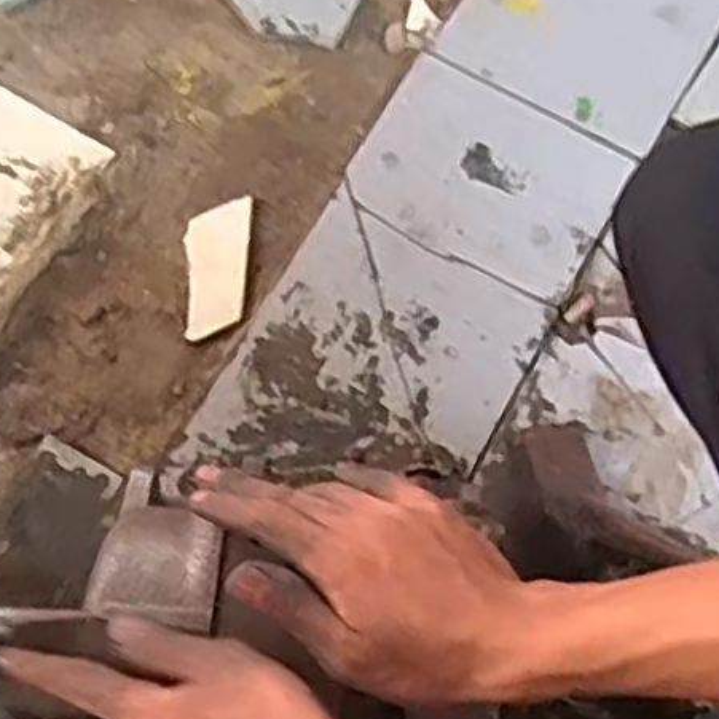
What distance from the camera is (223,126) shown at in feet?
2.674

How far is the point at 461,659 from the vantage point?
0.416m

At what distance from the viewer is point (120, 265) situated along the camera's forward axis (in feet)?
2.530

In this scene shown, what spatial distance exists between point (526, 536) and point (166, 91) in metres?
0.447

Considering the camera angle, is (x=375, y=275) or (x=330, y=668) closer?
(x=330, y=668)

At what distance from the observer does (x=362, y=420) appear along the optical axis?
719mm

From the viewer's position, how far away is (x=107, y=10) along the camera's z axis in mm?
842

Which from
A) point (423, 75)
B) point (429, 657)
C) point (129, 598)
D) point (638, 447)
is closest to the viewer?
point (429, 657)

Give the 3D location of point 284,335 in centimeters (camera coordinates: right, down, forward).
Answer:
(-5.4, -1.7, 73.6)

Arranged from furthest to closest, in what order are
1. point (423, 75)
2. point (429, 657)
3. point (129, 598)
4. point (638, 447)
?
1. point (423, 75)
2. point (638, 447)
3. point (129, 598)
4. point (429, 657)

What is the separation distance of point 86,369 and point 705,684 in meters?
0.505

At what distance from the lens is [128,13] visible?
840 millimetres

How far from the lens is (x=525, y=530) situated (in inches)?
27.00

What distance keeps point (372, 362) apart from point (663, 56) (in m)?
0.347

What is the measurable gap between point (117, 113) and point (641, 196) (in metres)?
0.497

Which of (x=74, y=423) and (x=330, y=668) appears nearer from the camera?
(x=330, y=668)

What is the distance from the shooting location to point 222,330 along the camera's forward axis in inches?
29.17

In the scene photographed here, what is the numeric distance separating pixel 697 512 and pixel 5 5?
2.176 ft

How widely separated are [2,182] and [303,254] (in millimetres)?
242

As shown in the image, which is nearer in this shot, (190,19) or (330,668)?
(330,668)

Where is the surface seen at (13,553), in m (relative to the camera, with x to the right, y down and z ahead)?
(-0.235, 0.132, 0.680)

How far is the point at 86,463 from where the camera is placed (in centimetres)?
69.9

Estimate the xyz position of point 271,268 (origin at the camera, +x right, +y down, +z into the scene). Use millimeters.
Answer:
(-65, -67, 756)
